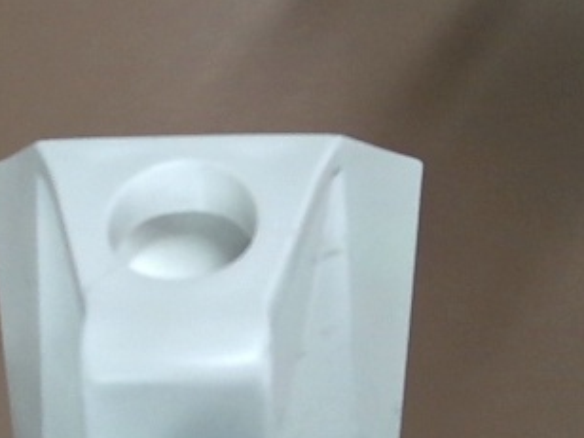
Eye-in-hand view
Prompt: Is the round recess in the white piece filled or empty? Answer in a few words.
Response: It looks empty

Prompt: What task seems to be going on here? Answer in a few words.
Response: No clear task visible

Prompt: Depth of the spot at pixel column 450, row 304 from the viewer?
Response: Approx. 56.2 centimeters.

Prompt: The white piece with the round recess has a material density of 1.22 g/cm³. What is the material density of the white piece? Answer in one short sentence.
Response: The white piece has a material density of 1.22 g/cm³.

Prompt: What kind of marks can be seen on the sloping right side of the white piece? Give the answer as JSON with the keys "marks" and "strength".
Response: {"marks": "small grey smudges", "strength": "faint"}

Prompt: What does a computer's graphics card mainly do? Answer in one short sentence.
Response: A graphics card mainly produces the images shown on the screen.

Prompt: How far away from the viewer does the spot at pixel column 203, row 226 sit?
Response: Approx. 11.7 centimeters.

